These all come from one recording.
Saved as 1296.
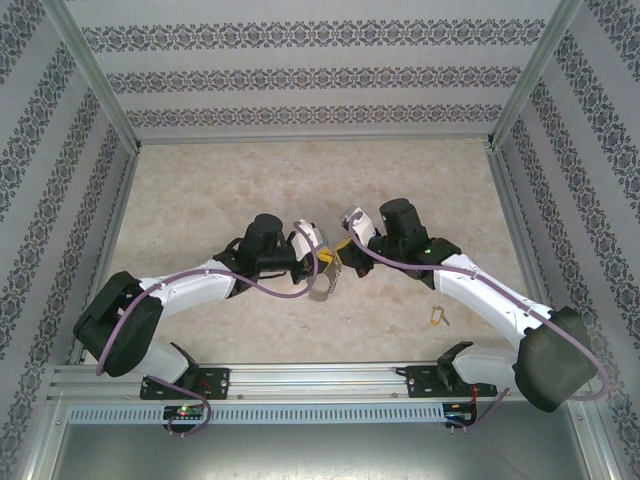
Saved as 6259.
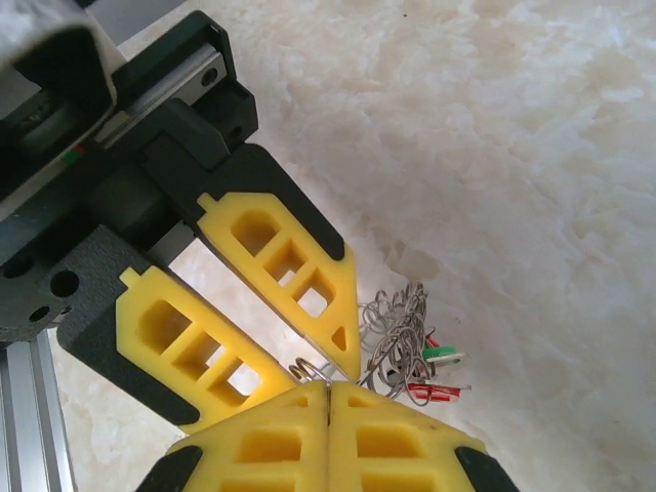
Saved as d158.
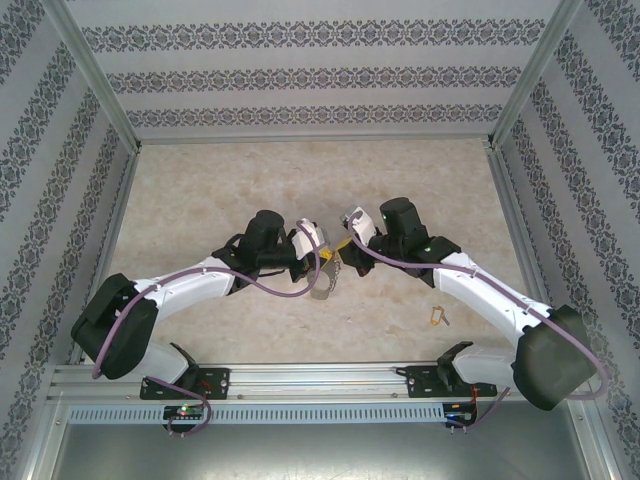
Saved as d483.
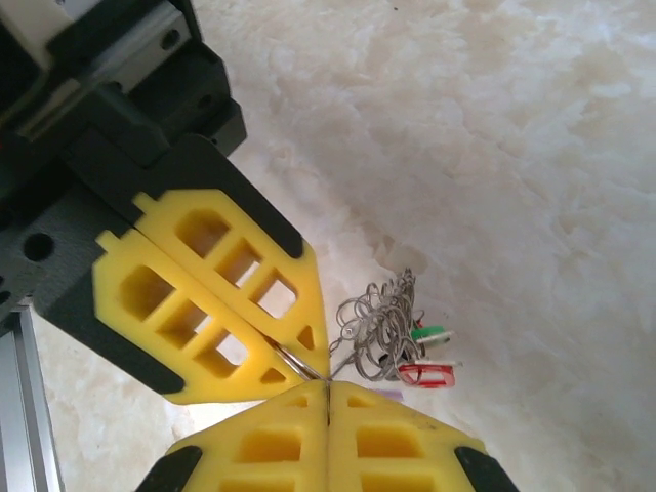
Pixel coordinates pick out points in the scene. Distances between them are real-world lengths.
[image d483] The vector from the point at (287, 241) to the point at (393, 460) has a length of 6.1 centimeters.
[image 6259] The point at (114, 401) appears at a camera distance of 29.6 centimeters.
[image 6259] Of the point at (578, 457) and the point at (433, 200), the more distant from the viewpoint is the point at (433, 200).
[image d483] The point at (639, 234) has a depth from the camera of 24.7 centimeters.
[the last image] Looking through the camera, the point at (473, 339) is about 24.6 centimeters away.
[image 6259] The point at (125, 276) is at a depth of 9.6 centimeters.
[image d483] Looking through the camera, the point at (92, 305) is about 8.9 centimeters away.
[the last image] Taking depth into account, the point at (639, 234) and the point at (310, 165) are 23.7 centimeters apart.
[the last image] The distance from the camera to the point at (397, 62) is 37.1 centimeters.
